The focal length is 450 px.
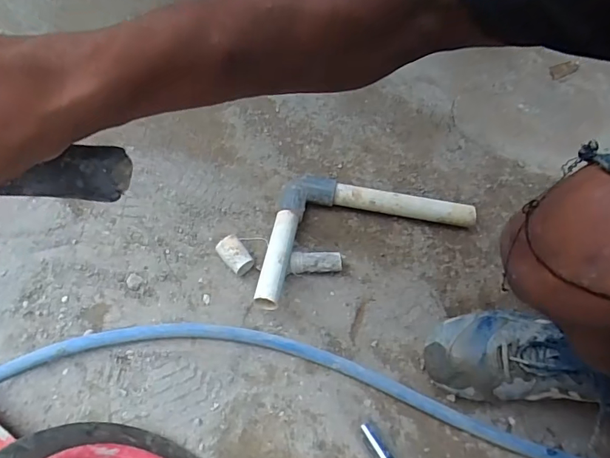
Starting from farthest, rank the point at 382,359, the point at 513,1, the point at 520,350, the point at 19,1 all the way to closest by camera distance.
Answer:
the point at 19,1 > the point at 382,359 > the point at 520,350 > the point at 513,1

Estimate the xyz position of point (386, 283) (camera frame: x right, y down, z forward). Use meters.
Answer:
(0.114, 0.076, 0.637)

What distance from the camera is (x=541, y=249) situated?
0.842 feet

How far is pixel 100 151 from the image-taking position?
0.711 ft

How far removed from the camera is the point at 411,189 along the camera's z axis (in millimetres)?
697

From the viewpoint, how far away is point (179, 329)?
0.58 meters

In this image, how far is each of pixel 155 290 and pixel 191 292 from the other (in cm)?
5.1

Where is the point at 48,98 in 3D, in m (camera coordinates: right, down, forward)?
(-0.091, -0.046, 0.158)

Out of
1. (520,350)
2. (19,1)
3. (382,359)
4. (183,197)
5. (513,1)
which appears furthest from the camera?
(19,1)

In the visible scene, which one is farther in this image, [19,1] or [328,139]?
[19,1]

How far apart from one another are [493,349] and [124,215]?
0.54 meters

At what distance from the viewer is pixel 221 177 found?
701 millimetres

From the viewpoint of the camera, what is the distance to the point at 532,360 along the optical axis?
0.52 metres

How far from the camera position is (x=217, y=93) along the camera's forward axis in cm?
22.9

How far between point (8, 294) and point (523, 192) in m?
0.76

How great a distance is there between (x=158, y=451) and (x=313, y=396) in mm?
194

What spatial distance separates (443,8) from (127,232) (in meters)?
0.54

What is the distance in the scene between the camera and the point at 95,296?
0.62 metres

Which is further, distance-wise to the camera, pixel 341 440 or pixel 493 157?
pixel 493 157

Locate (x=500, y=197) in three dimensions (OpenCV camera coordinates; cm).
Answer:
(29.4, -4.7, 68.9)

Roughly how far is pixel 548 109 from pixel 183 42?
72.0 cm

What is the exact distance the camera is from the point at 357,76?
0.966ft

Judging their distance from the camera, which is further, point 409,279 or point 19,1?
point 19,1
